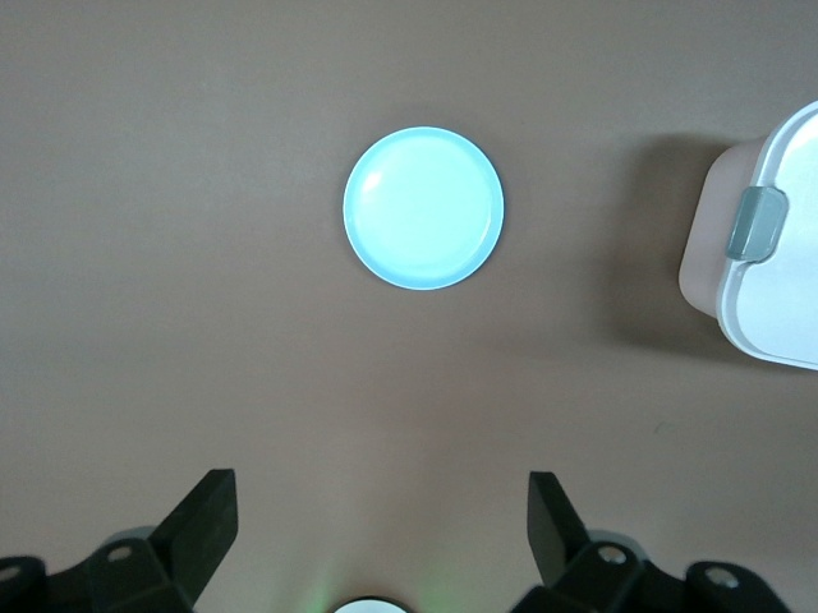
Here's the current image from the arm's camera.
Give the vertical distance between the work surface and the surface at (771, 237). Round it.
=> approx. 6 in
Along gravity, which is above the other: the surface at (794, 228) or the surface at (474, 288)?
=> the surface at (794, 228)
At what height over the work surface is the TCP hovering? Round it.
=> approx. 18 in
